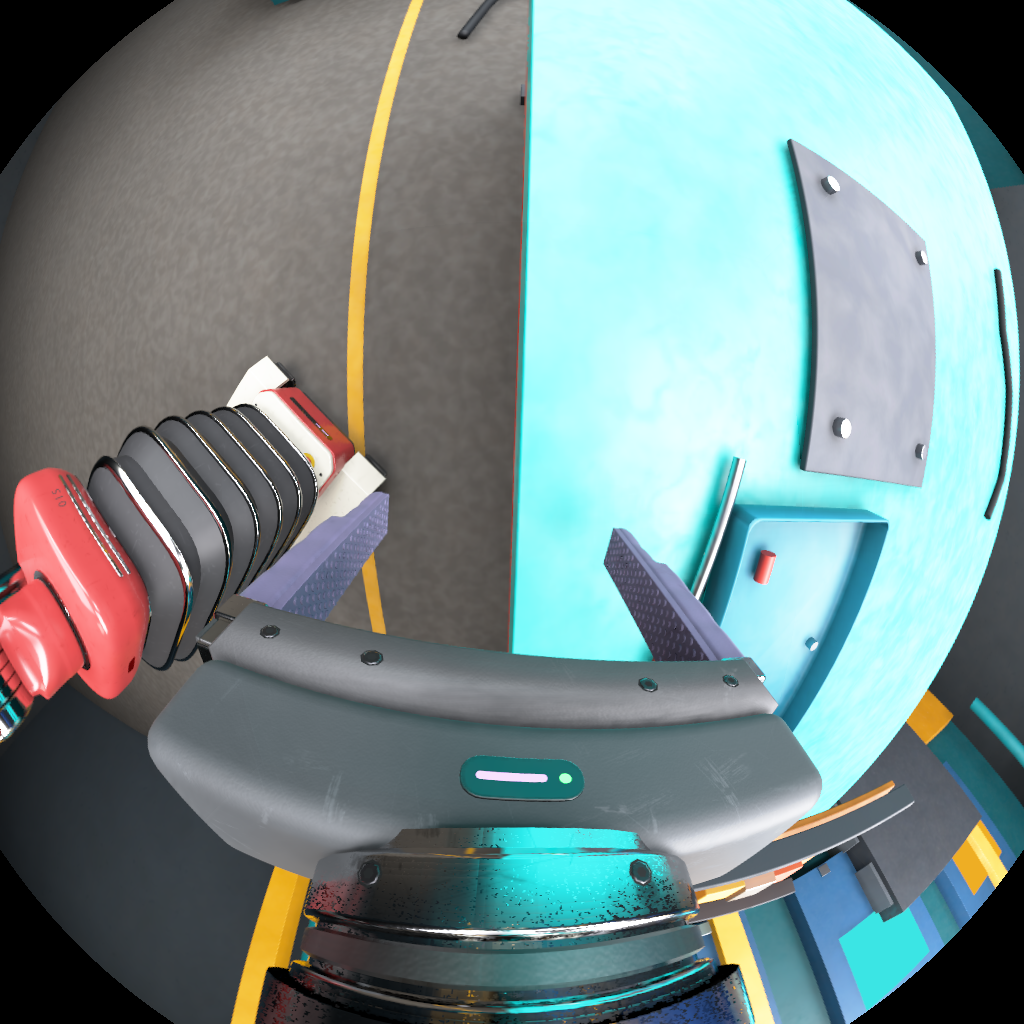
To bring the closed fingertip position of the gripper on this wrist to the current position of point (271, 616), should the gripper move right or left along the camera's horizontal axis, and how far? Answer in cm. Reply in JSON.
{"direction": "left", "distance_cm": 4.7}

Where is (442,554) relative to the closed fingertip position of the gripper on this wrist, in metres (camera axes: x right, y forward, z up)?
(-0.207, 0.910, -0.120)

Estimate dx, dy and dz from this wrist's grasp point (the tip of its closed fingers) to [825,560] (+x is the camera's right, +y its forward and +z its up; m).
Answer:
(0.302, 0.050, -0.035)

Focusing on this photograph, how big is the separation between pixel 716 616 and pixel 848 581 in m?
0.198

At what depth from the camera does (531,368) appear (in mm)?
207

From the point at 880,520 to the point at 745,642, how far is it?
0.174 meters

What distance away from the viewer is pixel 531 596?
257 millimetres

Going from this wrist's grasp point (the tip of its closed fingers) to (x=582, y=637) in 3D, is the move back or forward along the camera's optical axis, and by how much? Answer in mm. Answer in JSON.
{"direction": "forward", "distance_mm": 63}

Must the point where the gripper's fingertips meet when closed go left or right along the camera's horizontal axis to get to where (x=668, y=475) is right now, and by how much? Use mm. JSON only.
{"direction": "right", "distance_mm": 111}

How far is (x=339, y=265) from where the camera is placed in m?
0.822

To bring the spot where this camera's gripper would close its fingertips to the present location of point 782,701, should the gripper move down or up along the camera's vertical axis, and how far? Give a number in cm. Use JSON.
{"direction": "down", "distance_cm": 21.9}

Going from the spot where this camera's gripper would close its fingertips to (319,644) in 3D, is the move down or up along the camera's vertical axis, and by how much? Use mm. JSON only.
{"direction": "down", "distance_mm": 17}

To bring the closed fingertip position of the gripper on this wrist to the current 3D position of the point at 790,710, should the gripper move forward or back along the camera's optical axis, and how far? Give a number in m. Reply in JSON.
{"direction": "forward", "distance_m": 0.109}

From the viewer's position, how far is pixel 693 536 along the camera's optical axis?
0.246 meters

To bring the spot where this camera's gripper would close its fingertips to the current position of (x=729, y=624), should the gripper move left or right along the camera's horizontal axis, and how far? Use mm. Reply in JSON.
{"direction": "right", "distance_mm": 196}

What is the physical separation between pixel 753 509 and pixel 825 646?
0.239m

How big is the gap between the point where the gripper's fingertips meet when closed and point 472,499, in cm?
86.5

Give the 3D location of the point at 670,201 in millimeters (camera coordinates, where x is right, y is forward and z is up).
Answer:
(106, 169, 208)

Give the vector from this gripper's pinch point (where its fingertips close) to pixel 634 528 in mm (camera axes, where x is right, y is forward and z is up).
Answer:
(90, 35, -1)

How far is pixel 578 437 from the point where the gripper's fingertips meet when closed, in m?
0.075
